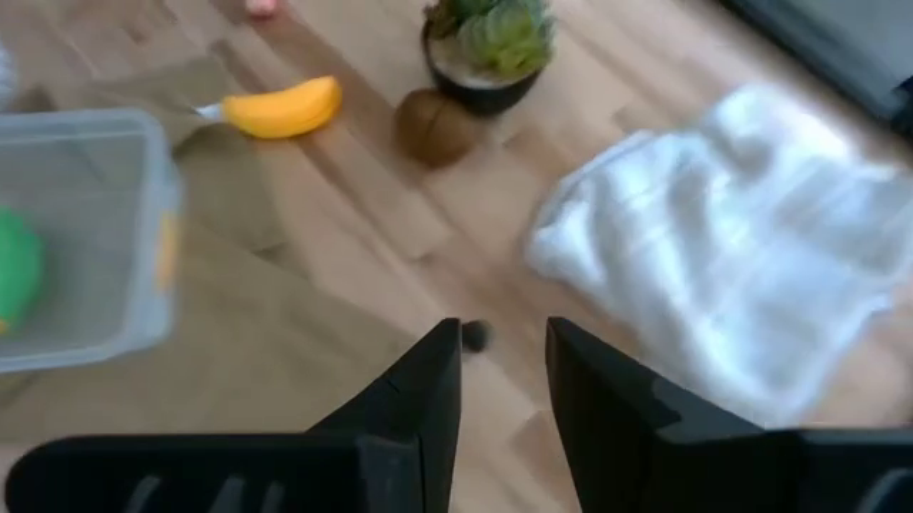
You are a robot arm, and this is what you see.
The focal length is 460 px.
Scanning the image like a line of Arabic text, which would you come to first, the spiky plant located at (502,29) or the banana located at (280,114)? the spiky plant
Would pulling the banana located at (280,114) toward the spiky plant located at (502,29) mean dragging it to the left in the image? no
